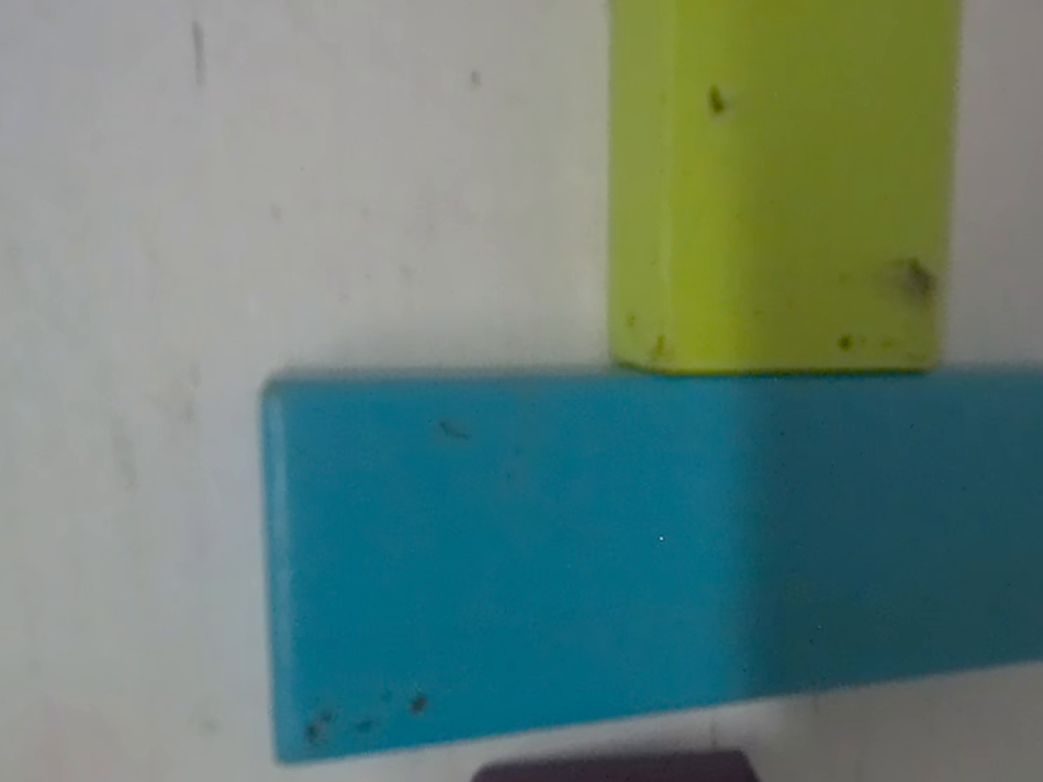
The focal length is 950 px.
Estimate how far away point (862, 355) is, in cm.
9.2
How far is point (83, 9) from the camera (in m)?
0.079
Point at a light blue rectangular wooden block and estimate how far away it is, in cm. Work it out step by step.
Location: (545, 548)
Opposite edges: (707, 376), (714, 702)
Span in the image = sqrt((714 - 707)^2 + (702 - 376)^2) = 326 px
Actual span ≈ 2.9 cm
Distance from the camera = focal length * actual span / span in the image = 950 * 2.9 / 326 = 8.5 cm
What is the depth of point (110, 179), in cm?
8.1
